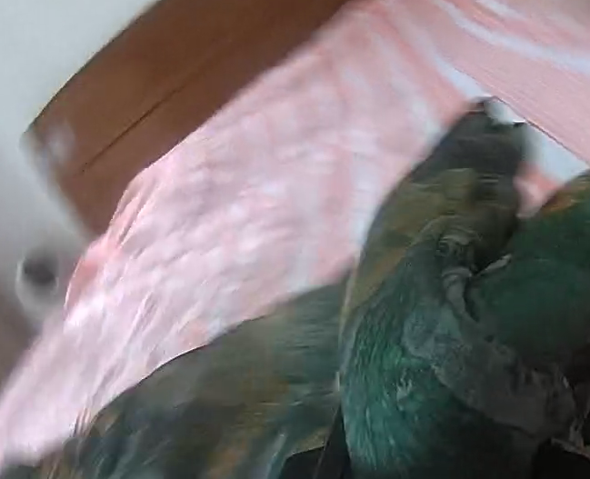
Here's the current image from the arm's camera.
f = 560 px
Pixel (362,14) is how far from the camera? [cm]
149.5
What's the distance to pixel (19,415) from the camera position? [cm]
91.9
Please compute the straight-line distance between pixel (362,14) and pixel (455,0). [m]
0.274
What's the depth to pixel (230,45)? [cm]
169.0
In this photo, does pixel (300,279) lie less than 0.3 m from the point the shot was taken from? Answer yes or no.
No
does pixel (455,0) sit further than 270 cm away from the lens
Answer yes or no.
No
